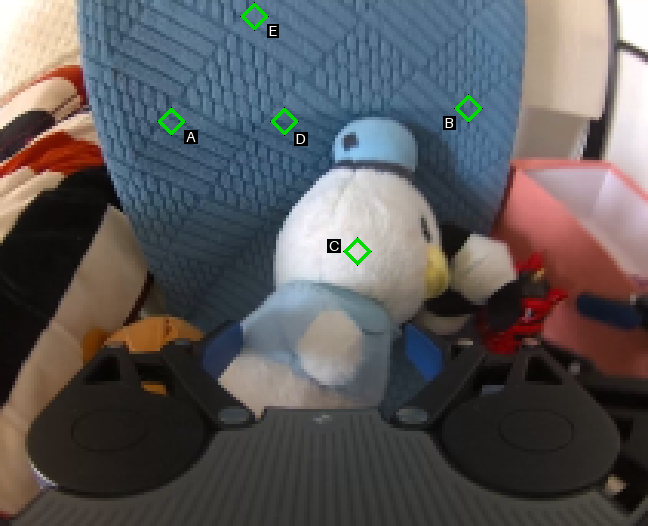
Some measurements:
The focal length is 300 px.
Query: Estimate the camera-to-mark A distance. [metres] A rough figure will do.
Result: ~0.17 m
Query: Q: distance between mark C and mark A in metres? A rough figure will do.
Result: ~0.15 m
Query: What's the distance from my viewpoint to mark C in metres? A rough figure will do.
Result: ~0.18 m
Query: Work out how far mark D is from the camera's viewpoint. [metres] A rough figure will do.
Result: ~0.20 m
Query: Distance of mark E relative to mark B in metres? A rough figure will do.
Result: ~0.18 m
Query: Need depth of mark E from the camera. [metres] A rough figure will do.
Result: ~0.16 m
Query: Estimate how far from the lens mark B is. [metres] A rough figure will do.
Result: ~0.21 m
